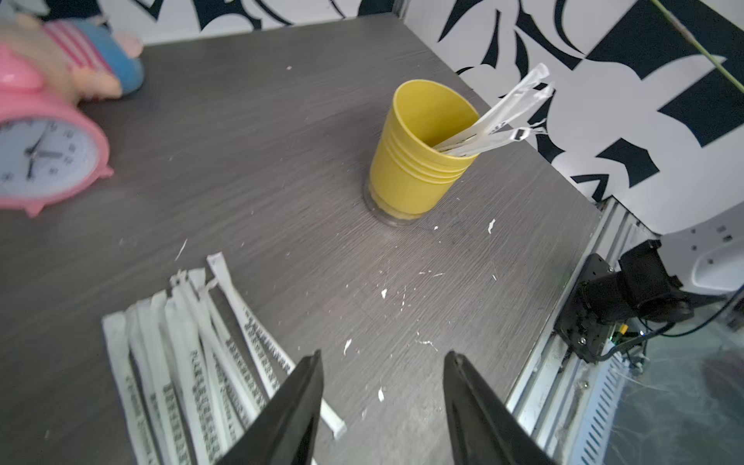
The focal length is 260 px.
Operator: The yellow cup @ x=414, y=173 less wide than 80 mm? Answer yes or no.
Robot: no
